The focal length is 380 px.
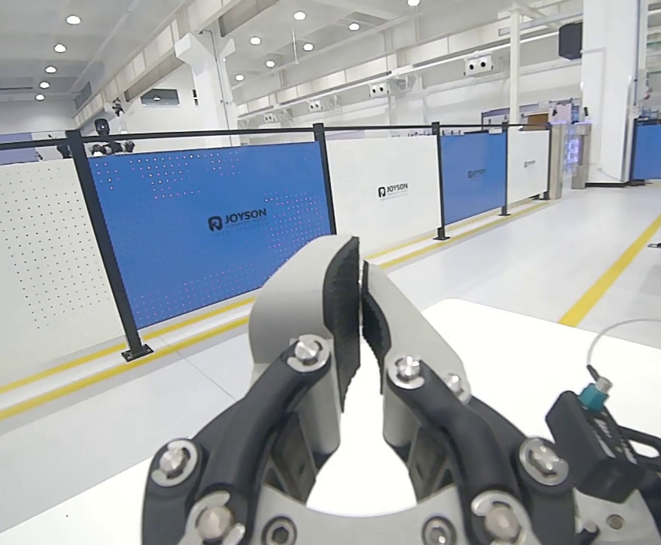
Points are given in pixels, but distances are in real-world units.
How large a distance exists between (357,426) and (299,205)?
2.276m

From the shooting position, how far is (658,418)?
16.79 inches

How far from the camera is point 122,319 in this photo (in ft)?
6.786

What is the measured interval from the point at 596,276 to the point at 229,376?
8.166 ft

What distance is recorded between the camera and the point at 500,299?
2271mm

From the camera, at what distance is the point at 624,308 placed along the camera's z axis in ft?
6.528

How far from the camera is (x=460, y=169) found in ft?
12.615

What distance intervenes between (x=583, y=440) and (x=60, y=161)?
86.99 inches

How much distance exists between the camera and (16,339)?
1.820 m

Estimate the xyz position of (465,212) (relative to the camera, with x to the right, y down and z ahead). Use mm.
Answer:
(1495, -669, 4033)

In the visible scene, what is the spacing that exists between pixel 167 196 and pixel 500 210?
3923 millimetres

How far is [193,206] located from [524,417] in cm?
210.5

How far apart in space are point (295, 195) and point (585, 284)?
2071 millimetres

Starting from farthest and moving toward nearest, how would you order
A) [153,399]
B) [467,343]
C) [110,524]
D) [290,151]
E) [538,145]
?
[538,145]
[290,151]
[153,399]
[467,343]
[110,524]

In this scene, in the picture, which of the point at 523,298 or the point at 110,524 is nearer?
the point at 110,524

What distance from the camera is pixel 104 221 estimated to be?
76.87 inches

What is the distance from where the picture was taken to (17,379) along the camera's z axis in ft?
6.075

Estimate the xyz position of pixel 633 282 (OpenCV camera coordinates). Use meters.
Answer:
(2.054, 0.067, 2.296)

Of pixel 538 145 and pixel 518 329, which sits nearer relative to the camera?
pixel 518 329

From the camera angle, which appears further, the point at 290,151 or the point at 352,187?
the point at 352,187

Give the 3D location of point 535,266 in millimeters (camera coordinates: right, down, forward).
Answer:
(1580, -46, 2736)

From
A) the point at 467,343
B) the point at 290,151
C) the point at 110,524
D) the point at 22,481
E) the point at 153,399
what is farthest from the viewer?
the point at 290,151

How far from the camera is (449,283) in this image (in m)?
2.606
